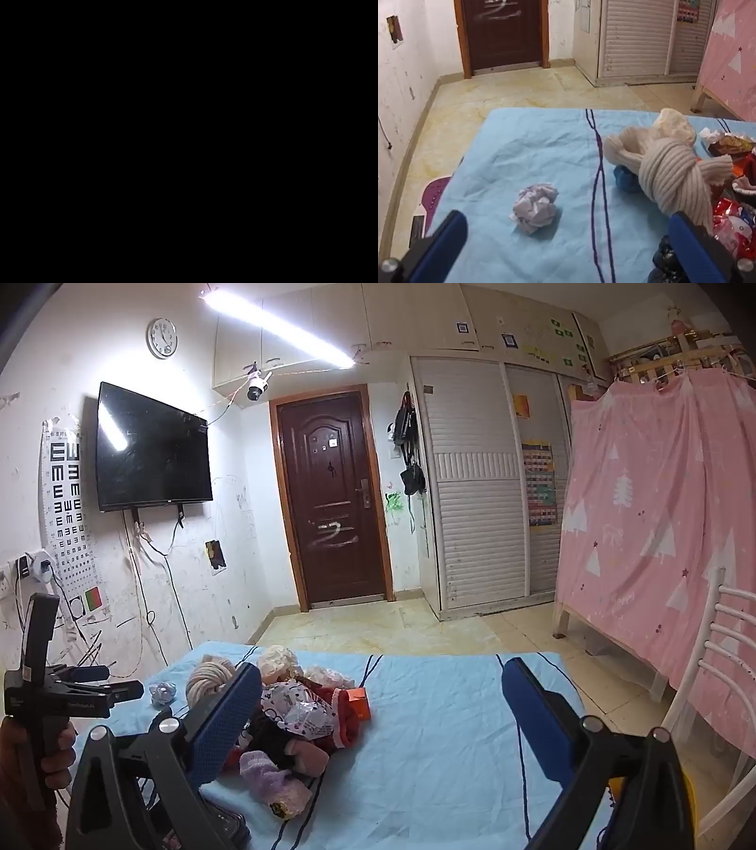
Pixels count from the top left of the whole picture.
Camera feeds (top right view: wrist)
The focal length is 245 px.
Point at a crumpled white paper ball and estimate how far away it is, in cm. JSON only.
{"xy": [535, 208], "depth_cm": 17.9}
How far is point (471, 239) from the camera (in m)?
0.174
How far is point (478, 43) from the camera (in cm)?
215.9
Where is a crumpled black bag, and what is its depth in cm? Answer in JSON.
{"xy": [667, 275], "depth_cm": 12.9}
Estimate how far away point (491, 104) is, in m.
1.874
